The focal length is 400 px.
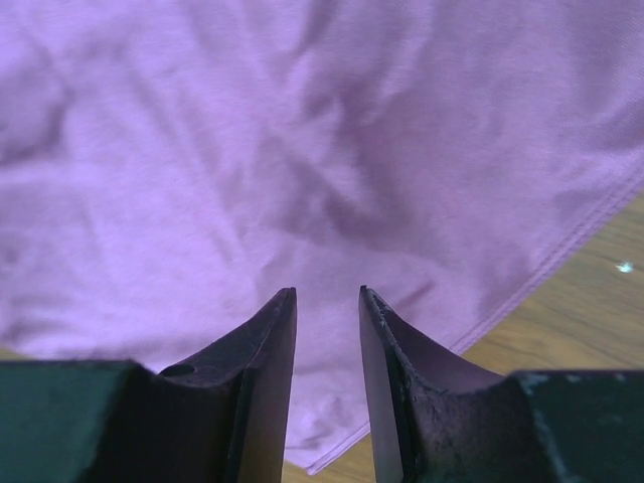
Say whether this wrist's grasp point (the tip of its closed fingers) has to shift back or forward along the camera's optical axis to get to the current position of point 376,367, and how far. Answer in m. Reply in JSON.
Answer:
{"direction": "back", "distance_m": 0.056}

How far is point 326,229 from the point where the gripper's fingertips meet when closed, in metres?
0.03

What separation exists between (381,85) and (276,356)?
0.305 ft

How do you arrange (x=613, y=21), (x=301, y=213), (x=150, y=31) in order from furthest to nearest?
(x=301, y=213) > (x=150, y=31) > (x=613, y=21)

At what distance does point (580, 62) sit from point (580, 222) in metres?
0.06

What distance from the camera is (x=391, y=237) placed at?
0.16m

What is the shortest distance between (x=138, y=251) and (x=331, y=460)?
19.8cm

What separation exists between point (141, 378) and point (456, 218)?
0.14m

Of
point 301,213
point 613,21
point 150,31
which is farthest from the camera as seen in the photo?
point 301,213

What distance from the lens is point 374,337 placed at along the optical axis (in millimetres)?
99

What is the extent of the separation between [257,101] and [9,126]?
0.373ft

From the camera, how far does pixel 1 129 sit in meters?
0.17

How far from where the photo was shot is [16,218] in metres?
0.20

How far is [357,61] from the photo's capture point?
0.13m

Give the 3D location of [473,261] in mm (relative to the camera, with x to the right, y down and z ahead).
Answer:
(59, 6, 164)

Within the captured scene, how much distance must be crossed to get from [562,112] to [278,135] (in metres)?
0.10

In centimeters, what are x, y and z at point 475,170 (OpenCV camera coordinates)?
(5.2, -2.8, 14.2)

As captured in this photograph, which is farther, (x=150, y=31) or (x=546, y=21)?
(x=150, y=31)

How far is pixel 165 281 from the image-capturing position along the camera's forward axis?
20.5 centimetres

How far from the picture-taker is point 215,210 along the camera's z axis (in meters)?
0.17

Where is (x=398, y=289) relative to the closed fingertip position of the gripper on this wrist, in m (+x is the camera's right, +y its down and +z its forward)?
(0.033, 0.001, 0.030)

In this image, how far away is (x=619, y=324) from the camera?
169 mm

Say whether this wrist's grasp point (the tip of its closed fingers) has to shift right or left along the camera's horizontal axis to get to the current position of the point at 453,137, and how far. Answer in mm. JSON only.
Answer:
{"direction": "right", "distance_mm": 44}

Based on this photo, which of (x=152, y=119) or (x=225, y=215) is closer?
(x=152, y=119)

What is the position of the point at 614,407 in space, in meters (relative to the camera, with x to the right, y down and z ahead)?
(0.023, 0.013, 0.032)

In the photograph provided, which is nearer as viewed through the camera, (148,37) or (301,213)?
(148,37)

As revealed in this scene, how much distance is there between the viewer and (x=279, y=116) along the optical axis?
143 millimetres
